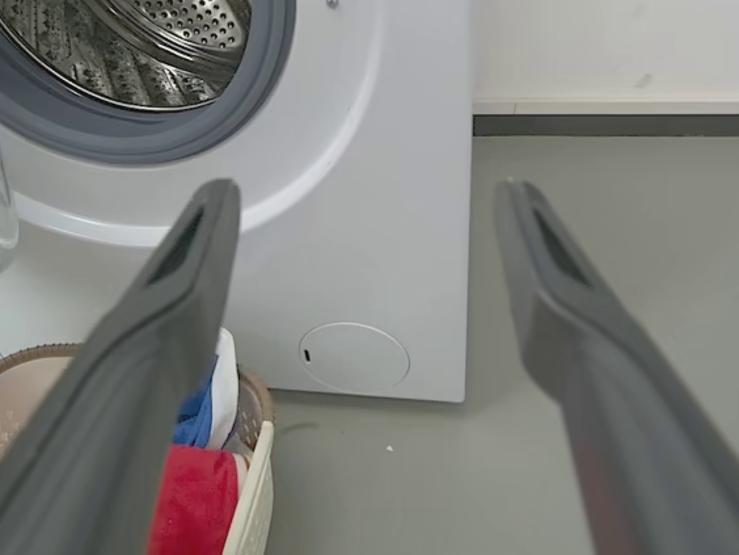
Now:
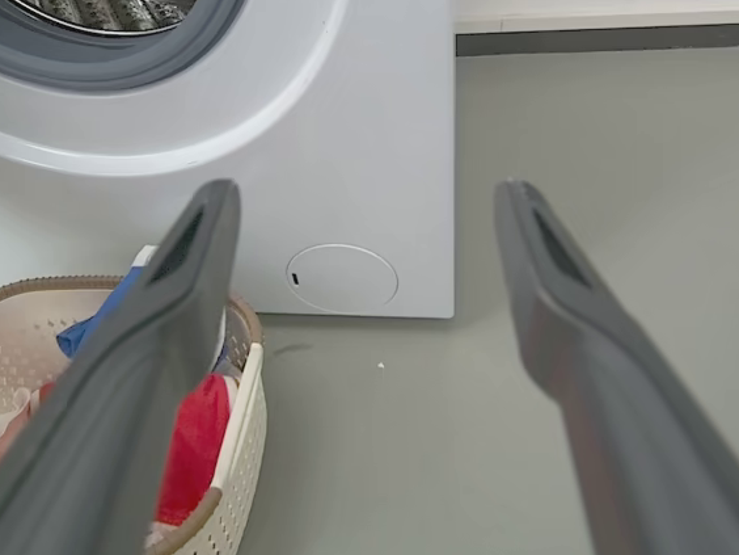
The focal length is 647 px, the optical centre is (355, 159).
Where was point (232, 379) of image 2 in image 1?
[242, 458]
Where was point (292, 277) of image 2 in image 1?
[304, 354]
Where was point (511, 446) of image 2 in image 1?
[521, 539]
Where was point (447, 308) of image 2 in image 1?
[458, 393]
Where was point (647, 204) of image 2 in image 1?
[660, 290]
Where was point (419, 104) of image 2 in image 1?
[437, 189]
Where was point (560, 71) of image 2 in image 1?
[572, 154]
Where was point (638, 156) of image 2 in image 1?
[650, 242]
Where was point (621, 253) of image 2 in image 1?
hidden
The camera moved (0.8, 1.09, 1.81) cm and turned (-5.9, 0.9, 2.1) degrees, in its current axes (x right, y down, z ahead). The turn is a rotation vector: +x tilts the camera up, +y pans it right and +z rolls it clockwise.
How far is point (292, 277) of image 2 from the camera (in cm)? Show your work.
Same point in image 1: (304, 354)
Lens distortion: small
With the camera's turn undone = (304, 354) rotated by (5.9, -0.9, -2.1) degrees = (301, 285)
Parallax in x = 301 − 292 = 9 px, too small to triangulate
Depth by eye ≈ 66.3 cm
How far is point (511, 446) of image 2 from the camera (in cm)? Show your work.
Same point in image 1: (521, 539)
Lens distortion: small
With the camera's turn undone = (521, 539) rotated by (5.9, -0.9, -2.1) degrees = (514, 447)
Parallax in x = 514 − 511 = 3 px, too small to triangulate
Depth by eye ≈ 60.1 cm
